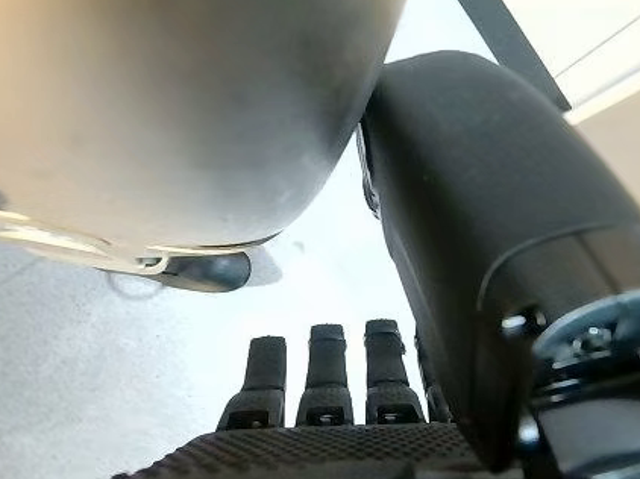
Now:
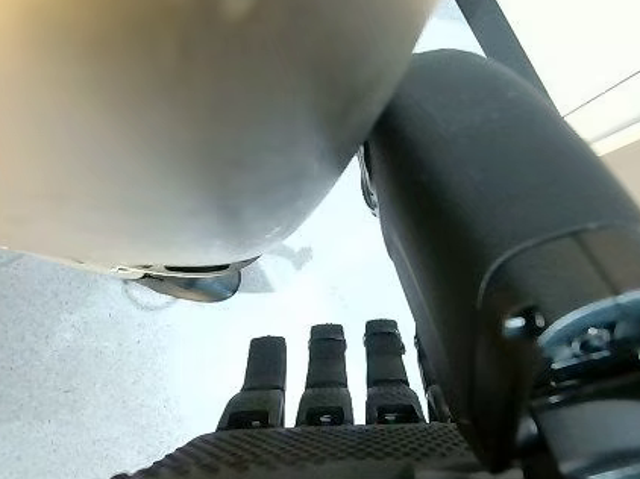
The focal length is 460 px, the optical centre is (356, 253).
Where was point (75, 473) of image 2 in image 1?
[109, 467]
